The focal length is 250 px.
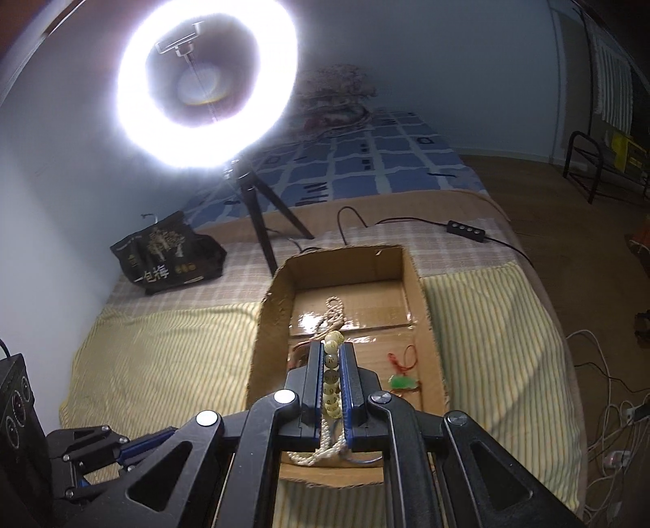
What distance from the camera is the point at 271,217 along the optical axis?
1.770 feet

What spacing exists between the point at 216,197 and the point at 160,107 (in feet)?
1.85

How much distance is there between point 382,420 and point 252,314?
31.1 cm

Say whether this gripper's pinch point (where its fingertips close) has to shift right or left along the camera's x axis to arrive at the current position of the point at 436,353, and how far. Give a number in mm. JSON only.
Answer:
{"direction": "right", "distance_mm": 96}

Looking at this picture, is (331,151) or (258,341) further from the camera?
(331,151)

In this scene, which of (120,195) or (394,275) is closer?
(394,275)

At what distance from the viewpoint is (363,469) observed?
185 millimetres

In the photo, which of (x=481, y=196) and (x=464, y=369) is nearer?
(x=464, y=369)

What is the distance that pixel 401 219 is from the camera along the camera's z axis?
0.44 metres

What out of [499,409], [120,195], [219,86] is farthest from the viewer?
[120,195]

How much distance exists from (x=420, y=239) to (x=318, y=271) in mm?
184

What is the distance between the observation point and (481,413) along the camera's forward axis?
0.20m

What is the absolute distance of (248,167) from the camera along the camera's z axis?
33.5 centimetres

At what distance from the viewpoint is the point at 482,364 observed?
0.766 ft

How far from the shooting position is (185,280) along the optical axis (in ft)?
1.44

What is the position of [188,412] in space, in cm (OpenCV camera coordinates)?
(-18.9, 17.8, 26.9)

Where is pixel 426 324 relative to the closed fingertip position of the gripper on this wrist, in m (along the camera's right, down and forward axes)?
(0.097, 0.006, 0.103)

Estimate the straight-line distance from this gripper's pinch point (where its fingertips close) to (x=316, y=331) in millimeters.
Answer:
183

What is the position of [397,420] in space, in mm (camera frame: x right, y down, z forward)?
(21, 42, 66)

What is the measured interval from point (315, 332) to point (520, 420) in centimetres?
27.4

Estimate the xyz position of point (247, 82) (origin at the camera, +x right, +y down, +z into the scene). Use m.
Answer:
(-0.097, -0.243, 0.220)

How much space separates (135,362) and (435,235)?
585 millimetres

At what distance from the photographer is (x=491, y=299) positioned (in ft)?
0.92

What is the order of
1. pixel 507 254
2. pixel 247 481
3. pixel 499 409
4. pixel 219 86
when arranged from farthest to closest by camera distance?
pixel 507 254
pixel 219 86
pixel 499 409
pixel 247 481

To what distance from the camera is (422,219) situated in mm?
422

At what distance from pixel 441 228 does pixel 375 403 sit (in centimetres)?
39.9

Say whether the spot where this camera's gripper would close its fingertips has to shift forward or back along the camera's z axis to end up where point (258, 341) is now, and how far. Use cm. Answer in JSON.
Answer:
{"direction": "forward", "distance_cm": 12.6}
